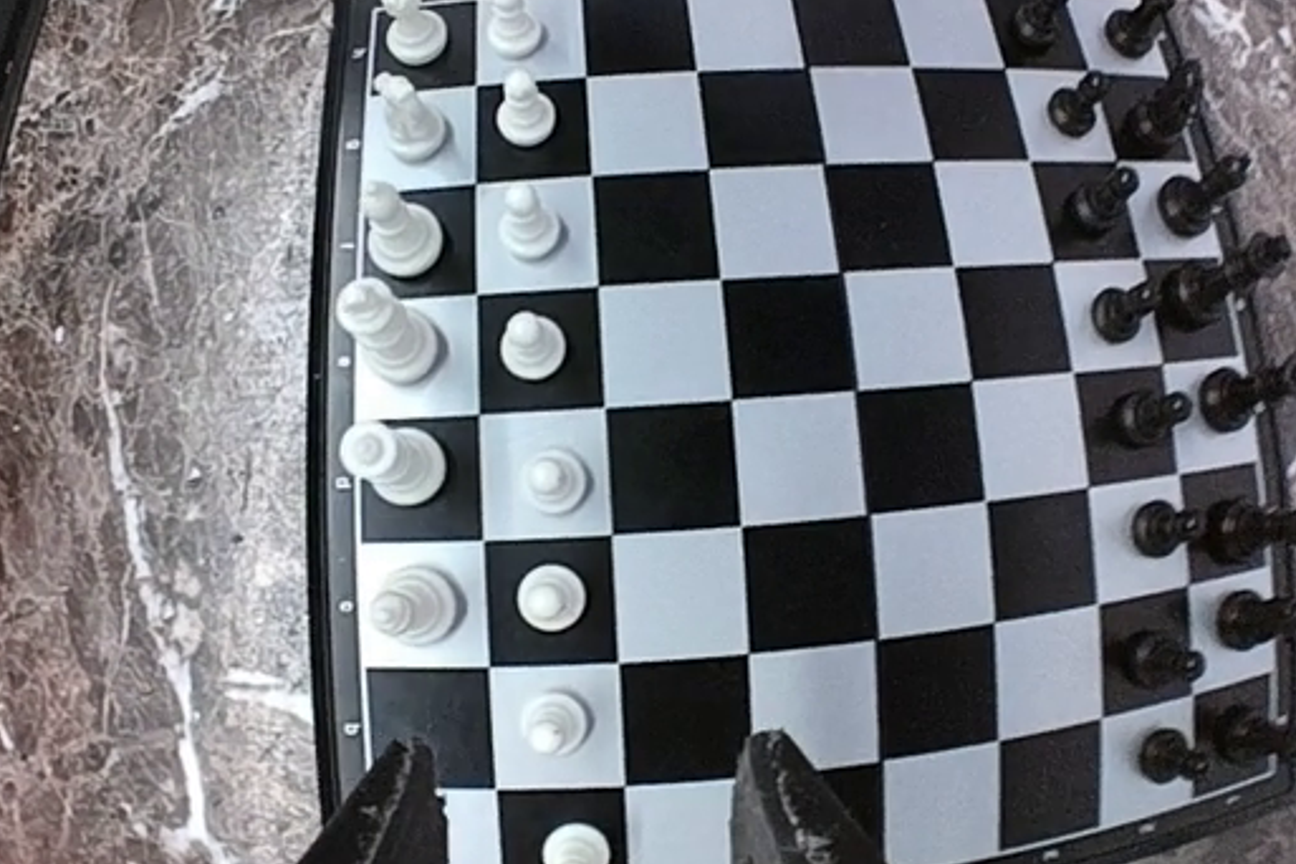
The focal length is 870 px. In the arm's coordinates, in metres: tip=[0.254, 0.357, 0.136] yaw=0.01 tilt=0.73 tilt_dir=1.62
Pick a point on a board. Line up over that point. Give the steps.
Board: at (812, 360)
Spot straight below the gripper: (610, 677)
Error right in the image ≈ 0.053 m
Error up in the image ≈ 0.077 m
Image right, in the arm's axes = (cos(yaw), sin(yaw)) = (cos(0.01), sin(0.01)) = (1.000, 0.010)
Image up, in the arm's axes = (-sin(yaw), cos(yaw)) = (-0.010, 1.000)
Move = error right × image right + error up × image up = 0.053 × (1.000, 0.010) + 0.077 × (-0.010, 1.000) = (0.052, 0.078) m
Target = tip + move = (0.254, 0.357) + (0.052, 0.078) = (0.306, 0.435) m
Distance to move = √(0.052² + 0.078²) = 0.094 m
Lined up before the move (within 0.02 m)? 0.094 ≥ 0.02, so no
